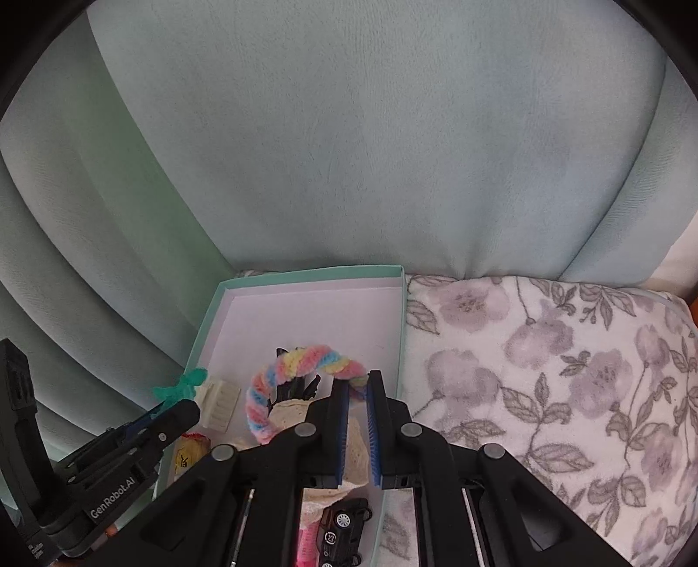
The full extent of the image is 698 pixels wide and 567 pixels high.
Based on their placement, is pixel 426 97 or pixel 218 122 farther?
pixel 218 122

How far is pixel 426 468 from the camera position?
0.06 m

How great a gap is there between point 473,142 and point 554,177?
0.205 ft

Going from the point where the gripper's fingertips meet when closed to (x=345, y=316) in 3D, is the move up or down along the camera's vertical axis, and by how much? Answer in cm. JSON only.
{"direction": "up", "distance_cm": 2.7}

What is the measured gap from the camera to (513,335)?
0.20 metres

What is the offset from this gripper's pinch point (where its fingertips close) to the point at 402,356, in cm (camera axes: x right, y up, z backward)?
(3.8, -0.3, -8.2)

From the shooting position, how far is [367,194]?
0.616ft

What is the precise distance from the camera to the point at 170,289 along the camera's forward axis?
24.8cm

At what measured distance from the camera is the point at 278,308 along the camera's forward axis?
11.66 inches

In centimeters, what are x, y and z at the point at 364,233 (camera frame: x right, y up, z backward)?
(0.8, 6.4, -22.7)

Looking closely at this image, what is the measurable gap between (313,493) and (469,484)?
10.6 cm

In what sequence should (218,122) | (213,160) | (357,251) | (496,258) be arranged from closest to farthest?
1. (218,122)
2. (213,160)
3. (496,258)
4. (357,251)

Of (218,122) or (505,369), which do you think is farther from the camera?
(505,369)

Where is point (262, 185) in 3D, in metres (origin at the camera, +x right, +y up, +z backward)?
(-0.074, 0.099, -0.191)

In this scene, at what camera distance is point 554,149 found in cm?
10.9

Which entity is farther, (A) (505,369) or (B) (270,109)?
(A) (505,369)

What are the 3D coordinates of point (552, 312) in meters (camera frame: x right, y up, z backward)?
(0.185, -0.005, -0.201)

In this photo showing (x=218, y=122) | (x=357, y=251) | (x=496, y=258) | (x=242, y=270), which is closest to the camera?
(x=218, y=122)

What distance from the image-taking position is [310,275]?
0.914 ft

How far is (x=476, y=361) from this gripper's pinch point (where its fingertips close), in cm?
12.7

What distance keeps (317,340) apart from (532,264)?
0.22 m

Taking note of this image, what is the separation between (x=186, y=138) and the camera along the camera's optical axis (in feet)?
0.48

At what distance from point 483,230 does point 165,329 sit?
13.05 inches

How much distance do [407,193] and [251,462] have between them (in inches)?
7.29

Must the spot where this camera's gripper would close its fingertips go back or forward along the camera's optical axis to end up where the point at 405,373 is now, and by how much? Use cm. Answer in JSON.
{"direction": "forward", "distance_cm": 9.1}

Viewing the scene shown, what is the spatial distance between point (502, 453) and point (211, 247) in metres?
0.35

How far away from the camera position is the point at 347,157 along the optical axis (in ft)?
0.53
